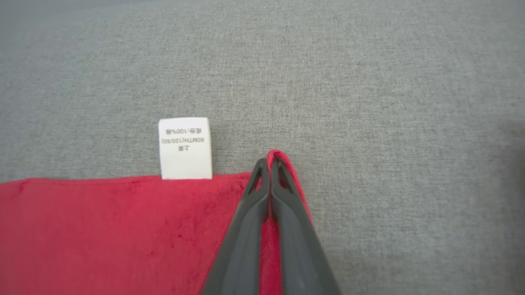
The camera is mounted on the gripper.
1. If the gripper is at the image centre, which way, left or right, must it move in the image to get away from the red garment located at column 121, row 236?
right
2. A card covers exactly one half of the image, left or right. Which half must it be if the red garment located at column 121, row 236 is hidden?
left
